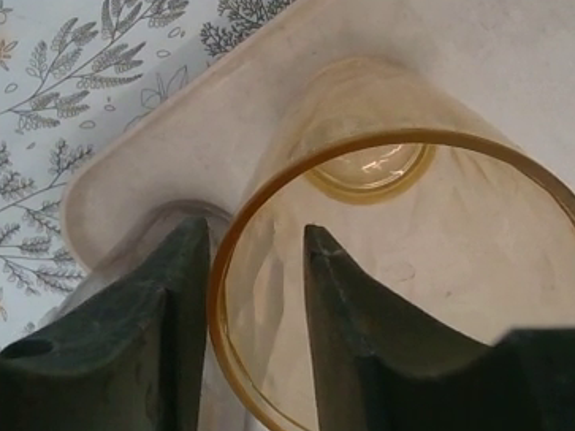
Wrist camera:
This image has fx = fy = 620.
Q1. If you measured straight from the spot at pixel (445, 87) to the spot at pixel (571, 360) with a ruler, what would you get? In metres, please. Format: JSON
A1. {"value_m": 0.229}

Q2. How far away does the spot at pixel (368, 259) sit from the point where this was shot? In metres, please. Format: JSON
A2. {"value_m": 0.284}

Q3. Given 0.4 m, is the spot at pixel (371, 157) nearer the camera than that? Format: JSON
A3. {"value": true}

